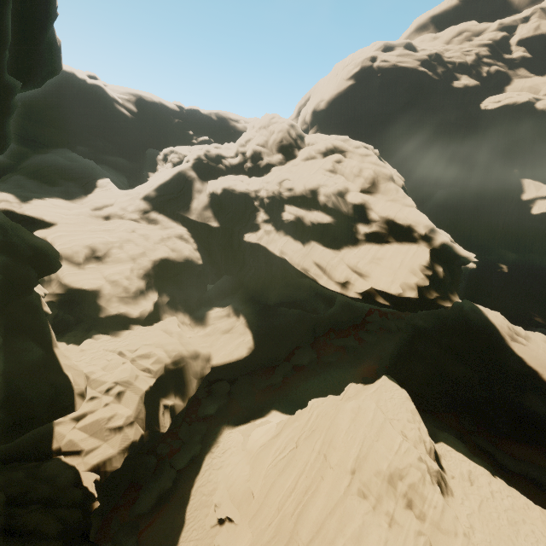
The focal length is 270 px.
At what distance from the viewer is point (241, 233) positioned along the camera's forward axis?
3209 centimetres

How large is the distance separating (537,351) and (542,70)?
7006 centimetres

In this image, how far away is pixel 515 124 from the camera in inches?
2147

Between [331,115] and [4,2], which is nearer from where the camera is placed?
[4,2]

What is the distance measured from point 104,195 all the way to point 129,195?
2.63 m

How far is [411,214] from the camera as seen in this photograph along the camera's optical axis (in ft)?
84.5

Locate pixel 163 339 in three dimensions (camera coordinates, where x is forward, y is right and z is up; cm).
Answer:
(2253, -905, -546)

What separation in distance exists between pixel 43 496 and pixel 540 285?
64.7m

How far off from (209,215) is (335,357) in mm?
24770

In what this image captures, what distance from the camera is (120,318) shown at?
22516 millimetres

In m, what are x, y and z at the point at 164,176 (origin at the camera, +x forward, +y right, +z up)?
(36.66, -14.61, 13.00)

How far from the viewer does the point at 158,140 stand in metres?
53.6

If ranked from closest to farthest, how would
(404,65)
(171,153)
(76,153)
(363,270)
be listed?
(363,270)
(76,153)
(171,153)
(404,65)

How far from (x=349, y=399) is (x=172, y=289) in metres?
19.4

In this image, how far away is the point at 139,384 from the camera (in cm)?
1850

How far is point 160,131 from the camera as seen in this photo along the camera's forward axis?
176 feet

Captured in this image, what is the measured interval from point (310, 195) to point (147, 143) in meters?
40.5

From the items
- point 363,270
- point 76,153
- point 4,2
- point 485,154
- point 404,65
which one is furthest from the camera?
point 404,65

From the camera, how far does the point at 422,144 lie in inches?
2485

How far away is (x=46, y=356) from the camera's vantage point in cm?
1255

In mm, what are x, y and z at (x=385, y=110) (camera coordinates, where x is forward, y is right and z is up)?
(66062, 27148, 39328)

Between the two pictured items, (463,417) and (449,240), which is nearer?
(449,240)

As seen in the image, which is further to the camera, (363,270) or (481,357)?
(481,357)
